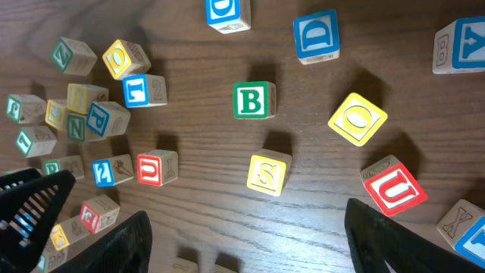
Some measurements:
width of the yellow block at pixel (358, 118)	0.030 m
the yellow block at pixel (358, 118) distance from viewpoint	0.175 m
